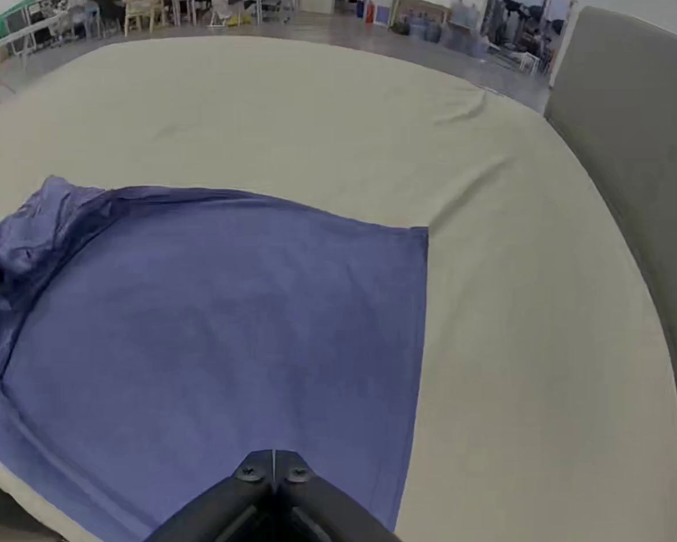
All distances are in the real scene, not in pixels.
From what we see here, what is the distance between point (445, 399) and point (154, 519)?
260 millimetres

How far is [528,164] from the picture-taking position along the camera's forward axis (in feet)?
2.123

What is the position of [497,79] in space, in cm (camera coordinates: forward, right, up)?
(405.9, 244.5, 282.2)

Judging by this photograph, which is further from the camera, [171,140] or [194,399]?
[171,140]

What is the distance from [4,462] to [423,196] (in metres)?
0.586

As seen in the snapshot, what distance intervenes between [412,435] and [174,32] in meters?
5.386

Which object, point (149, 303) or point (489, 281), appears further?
point (489, 281)

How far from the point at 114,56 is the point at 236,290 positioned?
1330mm

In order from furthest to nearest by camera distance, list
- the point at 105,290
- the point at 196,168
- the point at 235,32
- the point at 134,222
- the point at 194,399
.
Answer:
1. the point at 235,32
2. the point at 196,168
3. the point at 134,222
4. the point at 105,290
5. the point at 194,399

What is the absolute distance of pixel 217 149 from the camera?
1.536 feet

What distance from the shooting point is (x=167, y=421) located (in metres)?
0.212

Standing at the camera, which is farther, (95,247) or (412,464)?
(95,247)

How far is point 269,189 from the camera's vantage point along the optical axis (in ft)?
1.360

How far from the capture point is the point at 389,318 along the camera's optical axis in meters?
0.315

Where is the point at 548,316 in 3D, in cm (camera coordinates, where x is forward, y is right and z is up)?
(36.2, 26.5, -4.7)

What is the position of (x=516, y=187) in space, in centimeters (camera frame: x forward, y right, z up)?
(55.1, 33.2, 15.7)

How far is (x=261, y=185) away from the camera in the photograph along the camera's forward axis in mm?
418

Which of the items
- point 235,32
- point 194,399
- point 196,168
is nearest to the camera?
point 194,399

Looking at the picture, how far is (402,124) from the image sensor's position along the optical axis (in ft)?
2.051

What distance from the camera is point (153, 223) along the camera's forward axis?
344 millimetres

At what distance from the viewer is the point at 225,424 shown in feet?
0.729

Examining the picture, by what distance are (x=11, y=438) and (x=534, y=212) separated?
76.0cm

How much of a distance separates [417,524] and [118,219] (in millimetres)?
450
